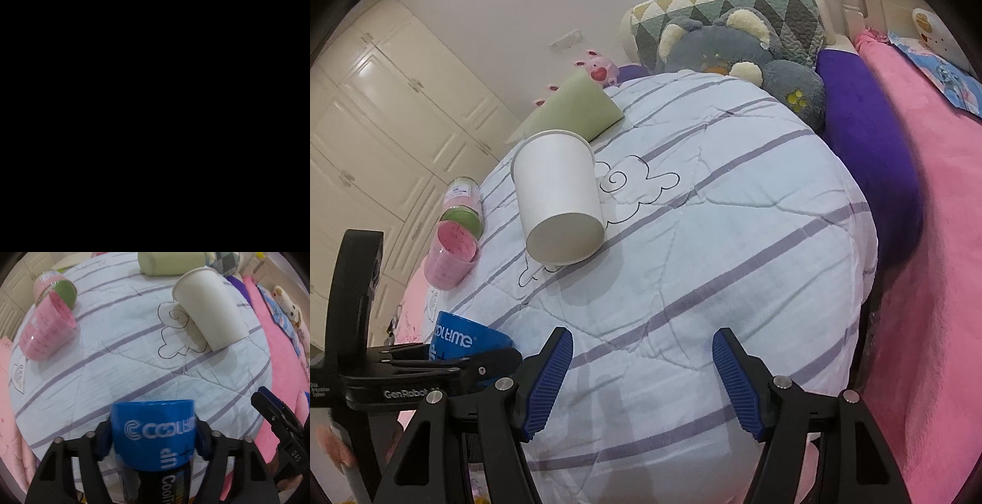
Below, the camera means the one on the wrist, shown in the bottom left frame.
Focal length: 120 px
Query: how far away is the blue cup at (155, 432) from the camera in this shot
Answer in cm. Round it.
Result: 6 cm
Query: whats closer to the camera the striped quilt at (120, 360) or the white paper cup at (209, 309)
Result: The white paper cup
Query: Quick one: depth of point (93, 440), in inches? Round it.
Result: 3 in
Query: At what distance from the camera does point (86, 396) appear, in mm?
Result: 116 mm
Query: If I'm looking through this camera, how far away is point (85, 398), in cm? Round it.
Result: 12 cm
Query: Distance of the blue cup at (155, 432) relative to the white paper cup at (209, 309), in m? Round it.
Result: 0.12 m
